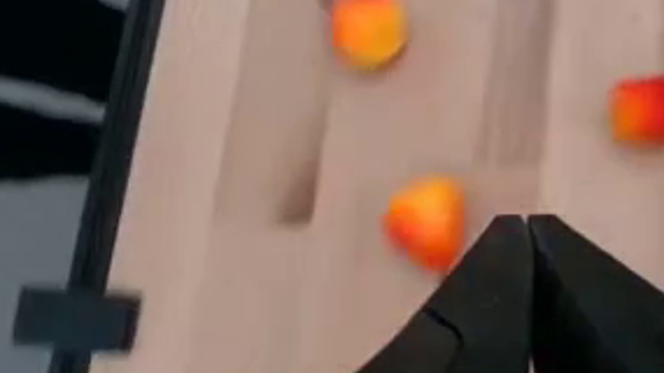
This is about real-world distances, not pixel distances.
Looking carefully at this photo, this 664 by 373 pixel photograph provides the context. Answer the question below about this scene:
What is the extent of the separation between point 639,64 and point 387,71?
0.104 m

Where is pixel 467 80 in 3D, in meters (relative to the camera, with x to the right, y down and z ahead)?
(0.056, -0.044, 0.305)

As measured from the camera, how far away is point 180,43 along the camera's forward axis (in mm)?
359

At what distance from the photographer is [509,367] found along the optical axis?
2.51 inches

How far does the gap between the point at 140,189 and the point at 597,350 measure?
0.305 meters

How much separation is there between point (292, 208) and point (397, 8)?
9.4 cm

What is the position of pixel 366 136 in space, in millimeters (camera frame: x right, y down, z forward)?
(16, -21, 318)

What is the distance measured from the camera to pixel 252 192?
0.333 meters

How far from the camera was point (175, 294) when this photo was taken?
0.338m

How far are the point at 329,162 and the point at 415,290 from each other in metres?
0.065

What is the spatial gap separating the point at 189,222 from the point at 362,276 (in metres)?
0.082

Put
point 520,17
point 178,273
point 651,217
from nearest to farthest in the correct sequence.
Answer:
point 651,217 → point 520,17 → point 178,273

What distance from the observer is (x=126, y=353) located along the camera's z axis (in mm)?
341

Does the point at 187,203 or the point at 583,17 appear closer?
the point at 583,17

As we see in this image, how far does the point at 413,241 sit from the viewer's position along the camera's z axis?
280mm

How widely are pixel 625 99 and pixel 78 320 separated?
0.797 feet

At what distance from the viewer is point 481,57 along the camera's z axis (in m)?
0.305

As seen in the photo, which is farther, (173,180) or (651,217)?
(173,180)

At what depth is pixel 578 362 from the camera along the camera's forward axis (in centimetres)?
7.5

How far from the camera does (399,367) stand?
0.065m

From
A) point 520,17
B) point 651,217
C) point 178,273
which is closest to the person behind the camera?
point 651,217

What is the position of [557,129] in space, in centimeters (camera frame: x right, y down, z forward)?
(8.9, -2.2, 28.8)

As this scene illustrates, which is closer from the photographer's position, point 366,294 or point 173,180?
point 366,294
